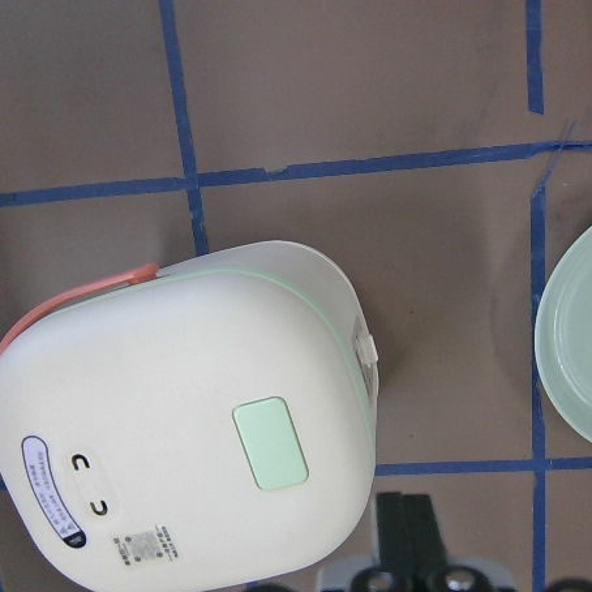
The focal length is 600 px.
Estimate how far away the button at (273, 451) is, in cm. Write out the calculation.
Real size: about 4.4 cm
Edges: (256, 401), (285, 487)
Size in the image = sqrt((285 - 256)^2 + (487 - 401)^2) = 91 px
Distance from the camera = focal length * real size / size in the image = 600 * 4.4 / 91 = 29.0 cm
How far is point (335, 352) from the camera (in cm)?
29.0
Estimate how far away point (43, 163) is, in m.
0.442
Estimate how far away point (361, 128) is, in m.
0.417
